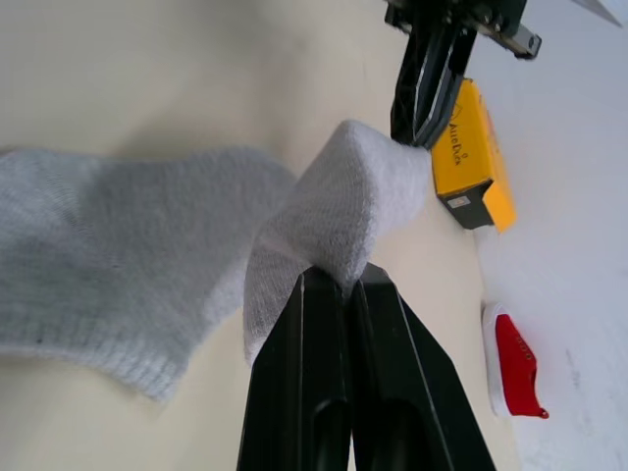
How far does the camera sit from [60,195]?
0.445ft

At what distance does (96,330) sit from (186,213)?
0.06 m

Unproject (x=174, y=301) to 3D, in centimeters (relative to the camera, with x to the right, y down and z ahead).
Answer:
(-5.8, 2.9, 15.9)

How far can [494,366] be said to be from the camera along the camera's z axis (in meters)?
0.52

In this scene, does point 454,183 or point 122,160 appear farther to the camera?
point 454,183

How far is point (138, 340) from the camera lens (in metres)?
0.14

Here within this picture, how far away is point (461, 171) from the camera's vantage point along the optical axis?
52.9cm

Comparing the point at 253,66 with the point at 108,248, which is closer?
the point at 108,248

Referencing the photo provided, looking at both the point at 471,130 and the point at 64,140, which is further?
the point at 471,130

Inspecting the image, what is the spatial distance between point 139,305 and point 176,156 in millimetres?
72

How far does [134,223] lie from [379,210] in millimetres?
111

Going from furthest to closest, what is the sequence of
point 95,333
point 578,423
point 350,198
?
1. point 578,423
2. point 95,333
3. point 350,198

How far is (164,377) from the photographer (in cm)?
14.5

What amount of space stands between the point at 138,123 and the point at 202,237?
5.8 centimetres

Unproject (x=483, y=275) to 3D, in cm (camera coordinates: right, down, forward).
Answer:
(28.1, 7.1, 63.5)

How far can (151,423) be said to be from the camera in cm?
13.7

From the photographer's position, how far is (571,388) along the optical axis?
53.0 cm

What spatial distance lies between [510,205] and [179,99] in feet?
1.69

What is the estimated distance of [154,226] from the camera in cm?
16.3

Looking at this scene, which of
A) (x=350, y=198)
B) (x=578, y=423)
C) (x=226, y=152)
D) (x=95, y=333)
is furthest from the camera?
(x=578, y=423)

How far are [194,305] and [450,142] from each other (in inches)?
19.10

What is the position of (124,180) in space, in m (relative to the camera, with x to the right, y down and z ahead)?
(-0.078, -0.022, 0.157)

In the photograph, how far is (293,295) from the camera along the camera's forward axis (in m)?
0.07
